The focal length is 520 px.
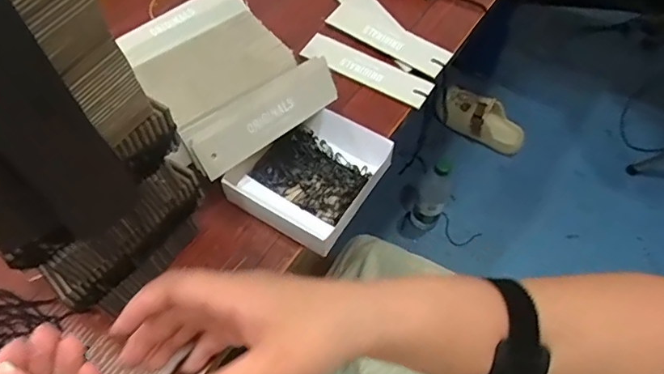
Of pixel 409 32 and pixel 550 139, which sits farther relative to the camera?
pixel 550 139

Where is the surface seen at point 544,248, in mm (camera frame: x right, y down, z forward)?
(527, 156, 1288)

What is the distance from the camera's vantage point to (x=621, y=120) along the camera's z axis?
1.324m

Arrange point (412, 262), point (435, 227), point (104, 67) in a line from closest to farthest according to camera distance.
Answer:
1. point (104, 67)
2. point (412, 262)
3. point (435, 227)

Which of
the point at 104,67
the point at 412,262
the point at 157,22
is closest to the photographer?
the point at 104,67

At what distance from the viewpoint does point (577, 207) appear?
4.348 feet

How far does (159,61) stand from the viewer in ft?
1.436

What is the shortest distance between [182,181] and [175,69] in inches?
4.95

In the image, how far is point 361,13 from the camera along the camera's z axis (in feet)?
1.753

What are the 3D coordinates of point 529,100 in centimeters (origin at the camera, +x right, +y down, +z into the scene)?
(52.2, -22.4, 140.3)

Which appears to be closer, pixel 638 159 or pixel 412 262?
pixel 412 262

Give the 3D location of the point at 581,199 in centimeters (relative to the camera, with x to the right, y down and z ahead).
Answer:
(63.4, 3.5, 132.7)

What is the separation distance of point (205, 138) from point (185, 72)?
7.3 centimetres

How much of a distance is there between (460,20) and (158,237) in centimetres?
37.3

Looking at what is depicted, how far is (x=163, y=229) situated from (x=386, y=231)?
98.1 centimetres

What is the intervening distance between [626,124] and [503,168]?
12.22 inches

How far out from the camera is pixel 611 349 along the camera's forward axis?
0.329 m

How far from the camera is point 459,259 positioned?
1.239 meters

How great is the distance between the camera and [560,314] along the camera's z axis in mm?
334

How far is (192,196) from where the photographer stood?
0.357 m

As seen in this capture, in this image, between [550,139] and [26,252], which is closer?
[26,252]

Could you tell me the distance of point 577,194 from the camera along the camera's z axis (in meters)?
1.336
